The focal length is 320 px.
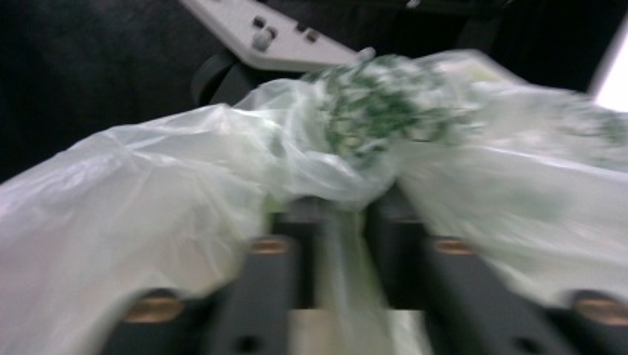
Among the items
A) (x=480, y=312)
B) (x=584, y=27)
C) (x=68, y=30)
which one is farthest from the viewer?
(x=584, y=27)

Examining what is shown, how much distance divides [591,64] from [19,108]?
1973mm

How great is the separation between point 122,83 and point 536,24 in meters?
1.533

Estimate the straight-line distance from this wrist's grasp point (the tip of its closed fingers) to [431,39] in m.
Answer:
1.411

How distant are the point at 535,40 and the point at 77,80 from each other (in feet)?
5.432

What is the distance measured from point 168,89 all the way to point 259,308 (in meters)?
1.182

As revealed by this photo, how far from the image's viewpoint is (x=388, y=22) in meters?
1.205

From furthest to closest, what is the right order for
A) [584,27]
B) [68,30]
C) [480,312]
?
[584,27] > [68,30] > [480,312]

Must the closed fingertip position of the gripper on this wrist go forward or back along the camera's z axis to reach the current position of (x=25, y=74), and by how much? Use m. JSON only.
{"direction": "forward", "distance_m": 0.823}

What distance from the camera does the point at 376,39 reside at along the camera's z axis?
123.3 centimetres

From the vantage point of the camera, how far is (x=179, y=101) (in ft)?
3.685

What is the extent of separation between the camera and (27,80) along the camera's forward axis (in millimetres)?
945

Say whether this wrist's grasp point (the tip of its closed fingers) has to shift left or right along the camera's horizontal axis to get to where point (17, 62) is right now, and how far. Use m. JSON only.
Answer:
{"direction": "left", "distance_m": 0.851}

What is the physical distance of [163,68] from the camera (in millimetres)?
1042

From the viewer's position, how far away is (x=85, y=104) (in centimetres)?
103.4

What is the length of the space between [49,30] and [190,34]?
36.7 cm

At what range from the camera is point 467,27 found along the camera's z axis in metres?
1.324

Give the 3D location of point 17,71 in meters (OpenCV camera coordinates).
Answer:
(-0.855, -0.305, 0.924)

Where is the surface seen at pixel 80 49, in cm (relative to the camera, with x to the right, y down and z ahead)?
(-68.1, -37.4, 93.5)

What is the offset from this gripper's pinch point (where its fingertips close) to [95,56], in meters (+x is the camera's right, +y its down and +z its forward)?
(-0.663, -0.368, 0.847)

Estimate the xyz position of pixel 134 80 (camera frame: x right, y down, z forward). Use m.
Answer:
(-0.579, -0.312, 1.034)

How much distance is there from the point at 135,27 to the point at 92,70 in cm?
19.3

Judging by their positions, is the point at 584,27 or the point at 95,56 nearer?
the point at 95,56

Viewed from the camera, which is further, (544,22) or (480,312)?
(544,22)

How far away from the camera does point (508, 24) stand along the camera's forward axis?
129.9 cm

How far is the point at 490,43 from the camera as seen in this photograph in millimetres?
1387

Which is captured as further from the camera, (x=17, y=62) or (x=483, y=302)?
(x=17, y=62)
